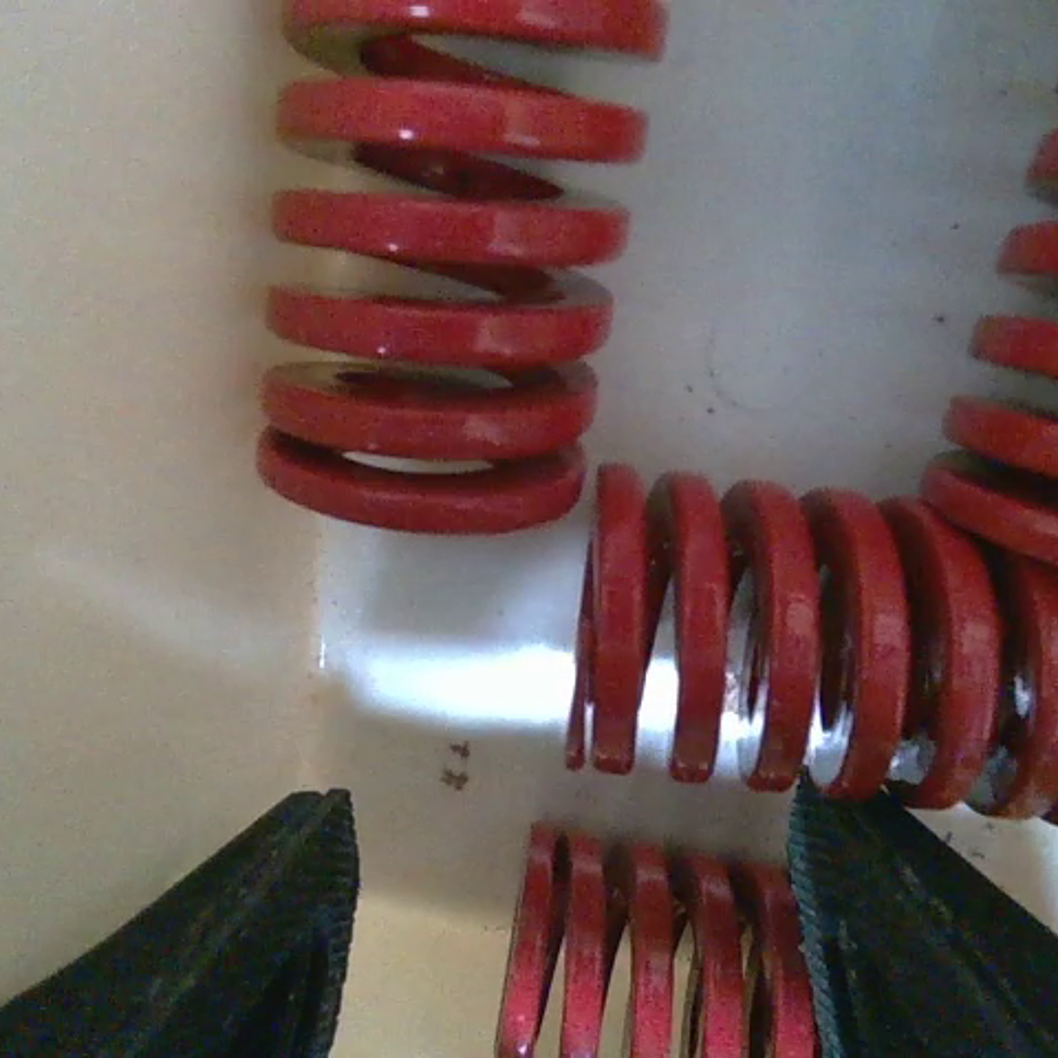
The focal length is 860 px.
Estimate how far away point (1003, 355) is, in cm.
7.7
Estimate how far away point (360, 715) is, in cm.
11.2
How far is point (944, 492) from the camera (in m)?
0.083
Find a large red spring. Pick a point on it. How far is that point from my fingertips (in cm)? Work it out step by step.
Where the fingertips would meet: pixel (559, 820), depth: about 9.6 cm
Large red spring: pixel (946, 666), depth: about 7.7 cm
Forward = object depth - fingertip depth = 7.7 - 9.6 = -1.9 cm
Right of the fingertips: about 3.5 cm
Down from the fingertips: about -2.0 cm
Distance = sqrt(forward^2 + right^2 + down^2) = sqrt((-1.9)^2 + 3.5^2 + (-2.0)^2) = 4.5 cm
